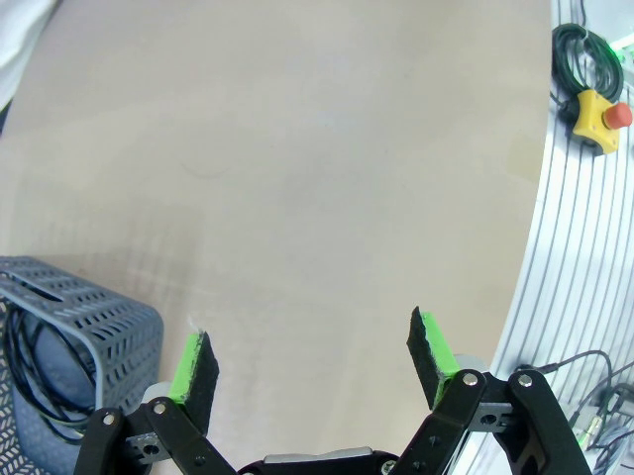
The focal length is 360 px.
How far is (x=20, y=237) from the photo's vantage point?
0.30 meters

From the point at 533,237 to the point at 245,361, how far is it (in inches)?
16.36

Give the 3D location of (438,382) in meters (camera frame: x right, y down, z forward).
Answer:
(0.036, 0.042, 0.099)

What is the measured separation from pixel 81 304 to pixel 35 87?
279 millimetres

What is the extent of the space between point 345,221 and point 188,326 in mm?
168

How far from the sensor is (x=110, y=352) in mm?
196

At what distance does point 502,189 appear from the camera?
0.30 metres

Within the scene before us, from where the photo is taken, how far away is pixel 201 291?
304 mm

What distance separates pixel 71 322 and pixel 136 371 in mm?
77

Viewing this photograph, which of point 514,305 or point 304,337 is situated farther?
point 514,305

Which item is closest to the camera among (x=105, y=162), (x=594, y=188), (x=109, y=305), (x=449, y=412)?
(x=449, y=412)

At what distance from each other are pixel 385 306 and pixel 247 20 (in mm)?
300

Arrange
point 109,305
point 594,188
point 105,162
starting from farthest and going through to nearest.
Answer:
point 594,188 → point 105,162 → point 109,305

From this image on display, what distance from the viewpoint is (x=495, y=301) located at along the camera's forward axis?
1.008 feet

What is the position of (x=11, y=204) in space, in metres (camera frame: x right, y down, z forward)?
(-0.350, -0.044, 0.300)

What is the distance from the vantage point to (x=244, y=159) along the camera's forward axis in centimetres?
30.2

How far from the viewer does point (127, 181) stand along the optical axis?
301 millimetres

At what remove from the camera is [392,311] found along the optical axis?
0.31 m

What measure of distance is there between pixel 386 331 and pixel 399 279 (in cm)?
4.7

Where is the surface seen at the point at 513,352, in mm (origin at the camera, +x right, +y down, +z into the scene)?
(286, 161, 456)

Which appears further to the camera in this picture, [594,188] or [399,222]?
[594,188]

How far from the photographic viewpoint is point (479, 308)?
0.31 m

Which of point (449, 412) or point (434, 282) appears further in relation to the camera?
point (434, 282)
